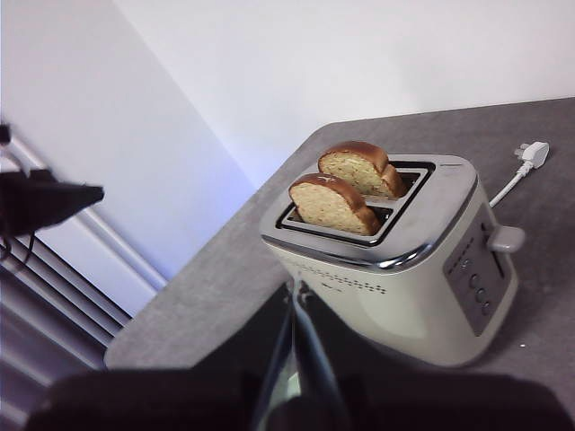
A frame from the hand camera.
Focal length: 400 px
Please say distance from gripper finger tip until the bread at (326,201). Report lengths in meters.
0.318 m

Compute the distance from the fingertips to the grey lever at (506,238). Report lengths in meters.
0.318 m

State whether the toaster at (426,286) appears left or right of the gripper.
right

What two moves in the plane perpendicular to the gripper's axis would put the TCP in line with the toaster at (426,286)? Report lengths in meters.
0.115 m right and 0.116 m down

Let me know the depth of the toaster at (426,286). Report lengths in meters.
0.356 m

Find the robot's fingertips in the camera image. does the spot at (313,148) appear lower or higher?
higher

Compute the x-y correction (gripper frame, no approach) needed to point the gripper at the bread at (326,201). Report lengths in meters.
0.034 m right and 0.073 m down

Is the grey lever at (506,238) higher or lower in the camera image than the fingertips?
higher

